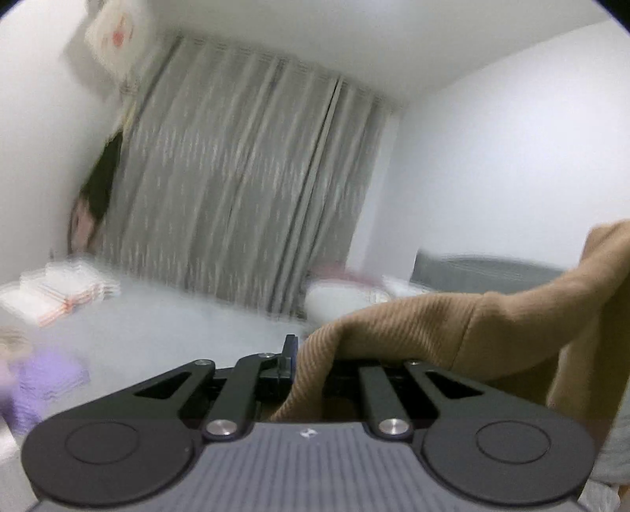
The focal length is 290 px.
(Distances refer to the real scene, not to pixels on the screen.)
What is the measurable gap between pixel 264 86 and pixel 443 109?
1645mm

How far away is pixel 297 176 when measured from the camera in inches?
100.05

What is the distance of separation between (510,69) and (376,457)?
2.436 metres

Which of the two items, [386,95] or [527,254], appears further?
[386,95]

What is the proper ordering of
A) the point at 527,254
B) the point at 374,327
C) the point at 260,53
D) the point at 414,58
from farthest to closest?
the point at 260,53 → the point at 414,58 → the point at 527,254 → the point at 374,327

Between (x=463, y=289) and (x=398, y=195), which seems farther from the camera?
(x=398, y=195)

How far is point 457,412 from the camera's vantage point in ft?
0.198

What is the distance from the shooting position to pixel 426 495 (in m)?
0.037

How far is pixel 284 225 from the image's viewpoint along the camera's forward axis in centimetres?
257.5

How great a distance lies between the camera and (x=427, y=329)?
9.7 centimetres

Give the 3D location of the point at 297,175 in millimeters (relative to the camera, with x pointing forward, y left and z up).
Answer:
(2544, 96, 866)

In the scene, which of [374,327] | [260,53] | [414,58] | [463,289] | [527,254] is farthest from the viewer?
[260,53]

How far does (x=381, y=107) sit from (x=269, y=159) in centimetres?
138.7

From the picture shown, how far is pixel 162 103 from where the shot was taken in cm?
210.7

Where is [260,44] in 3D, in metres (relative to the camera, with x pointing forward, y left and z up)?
(2.169, 0.459, 2.189)

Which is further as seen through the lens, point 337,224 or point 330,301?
point 337,224

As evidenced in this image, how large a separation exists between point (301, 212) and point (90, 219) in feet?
6.028

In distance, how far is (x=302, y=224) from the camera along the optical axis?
2610mm

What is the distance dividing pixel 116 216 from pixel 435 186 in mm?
2679

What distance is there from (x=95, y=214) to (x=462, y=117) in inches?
118.46

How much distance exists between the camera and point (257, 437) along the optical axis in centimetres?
5.6

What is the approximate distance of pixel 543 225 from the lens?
110.9 cm

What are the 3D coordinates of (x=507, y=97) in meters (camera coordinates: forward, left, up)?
(1.389, -1.361, 1.196)
